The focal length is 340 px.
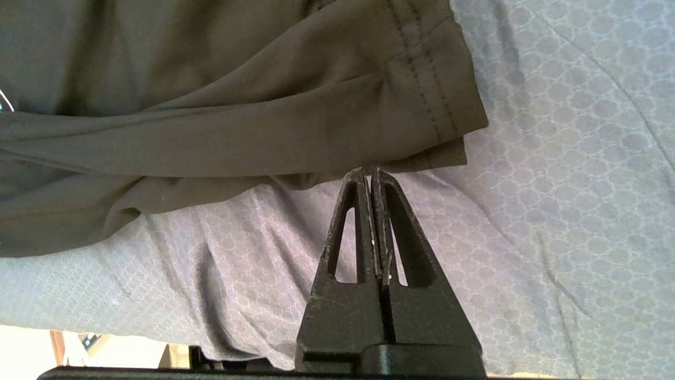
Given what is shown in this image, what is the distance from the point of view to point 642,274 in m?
0.13

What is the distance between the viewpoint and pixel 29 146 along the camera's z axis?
19.3 cm

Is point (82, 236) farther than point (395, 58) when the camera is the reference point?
Yes

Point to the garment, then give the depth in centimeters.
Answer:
(237,105), 15.1 centimeters

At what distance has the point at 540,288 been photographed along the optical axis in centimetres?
14.7

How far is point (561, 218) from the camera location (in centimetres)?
13.8

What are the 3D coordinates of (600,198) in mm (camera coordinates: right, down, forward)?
(103, 2, 131)

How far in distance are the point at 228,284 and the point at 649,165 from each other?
202mm

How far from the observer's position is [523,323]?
0.16 metres

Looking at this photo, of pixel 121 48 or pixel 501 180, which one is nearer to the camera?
pixel 501 180

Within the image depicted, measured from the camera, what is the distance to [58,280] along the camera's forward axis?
10.93 inches

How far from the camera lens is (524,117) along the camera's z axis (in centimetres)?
13.6

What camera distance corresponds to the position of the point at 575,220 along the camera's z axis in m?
0.14

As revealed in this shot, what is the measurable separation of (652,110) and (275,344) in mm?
213

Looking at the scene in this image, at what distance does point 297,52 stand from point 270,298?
0.13 meters

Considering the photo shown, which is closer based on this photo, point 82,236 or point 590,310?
point 590,310

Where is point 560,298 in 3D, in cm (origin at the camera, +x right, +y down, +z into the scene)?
(9.7, 4.6, 14.6)

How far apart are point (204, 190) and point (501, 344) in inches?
6.73
